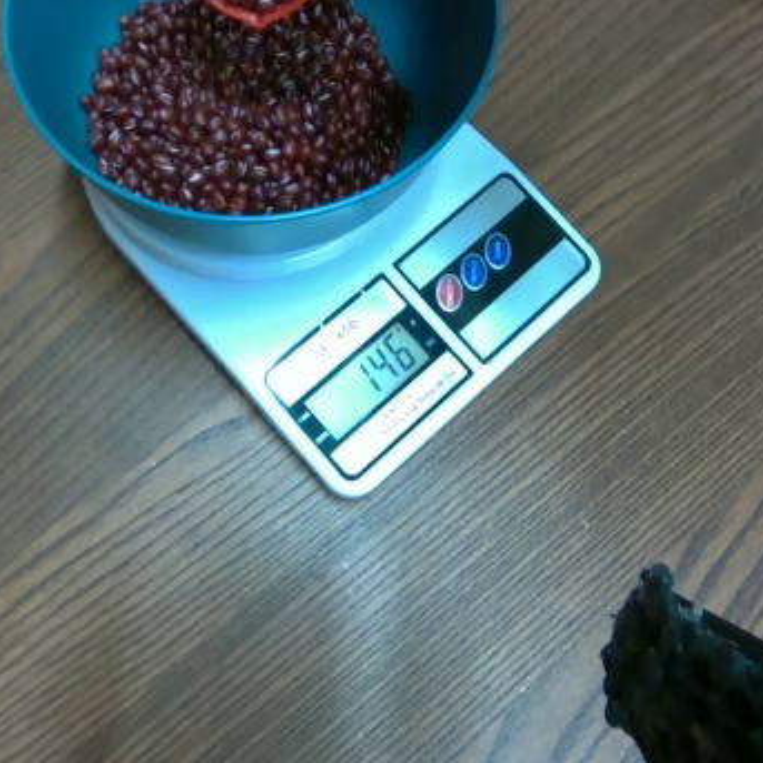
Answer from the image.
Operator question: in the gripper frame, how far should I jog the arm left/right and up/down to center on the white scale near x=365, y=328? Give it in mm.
Right by 34 mm, down by 43 mm

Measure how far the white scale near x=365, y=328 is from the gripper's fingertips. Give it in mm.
Approx. 207 mm

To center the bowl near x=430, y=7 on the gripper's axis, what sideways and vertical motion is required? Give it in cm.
Right by 5.8 cm, up by 7.4 cm

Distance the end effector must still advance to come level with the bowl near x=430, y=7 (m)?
Approx. 0.244 m

